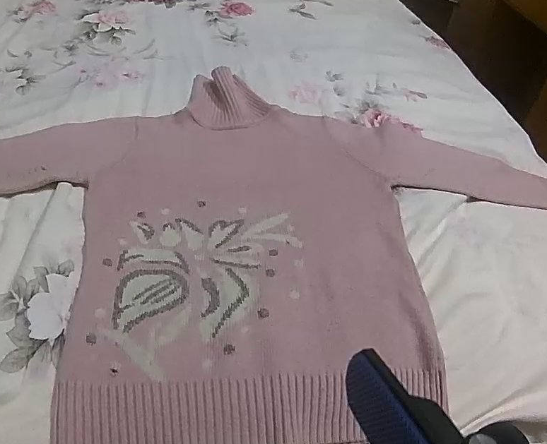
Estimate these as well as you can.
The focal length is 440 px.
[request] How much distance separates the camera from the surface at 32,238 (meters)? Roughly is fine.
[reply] The depth is 0.48m.
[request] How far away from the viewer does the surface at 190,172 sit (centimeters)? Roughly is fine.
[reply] Maybe 64cm.
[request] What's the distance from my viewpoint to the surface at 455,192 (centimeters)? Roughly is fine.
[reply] That's 71cm.
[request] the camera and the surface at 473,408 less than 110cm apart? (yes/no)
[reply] Yes
